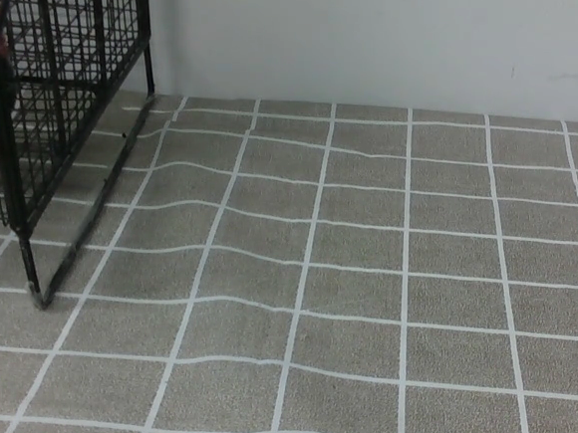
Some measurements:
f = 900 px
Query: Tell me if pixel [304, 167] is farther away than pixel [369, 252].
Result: yep
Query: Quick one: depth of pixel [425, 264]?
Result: 440 mm
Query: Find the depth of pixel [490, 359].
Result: 380 mm
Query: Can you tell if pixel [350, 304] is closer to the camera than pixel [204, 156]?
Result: yep
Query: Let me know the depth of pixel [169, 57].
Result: 593 mm
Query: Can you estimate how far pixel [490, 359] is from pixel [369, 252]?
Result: 94 mm
